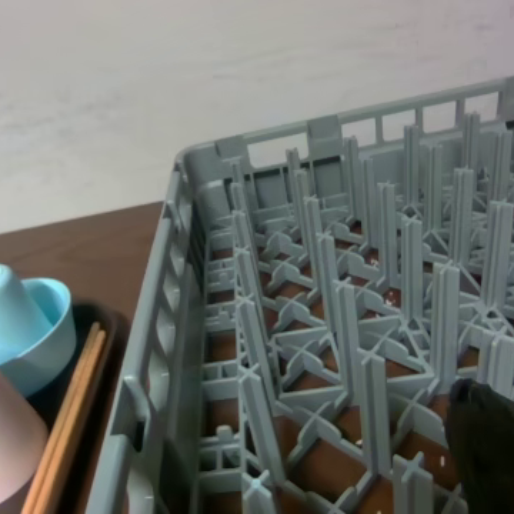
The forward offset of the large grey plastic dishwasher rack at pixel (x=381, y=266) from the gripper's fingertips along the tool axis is 27.0 centimetres.
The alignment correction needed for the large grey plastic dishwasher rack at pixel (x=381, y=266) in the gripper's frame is 14.0 centimetres to the right and 9.4 centimetres down.
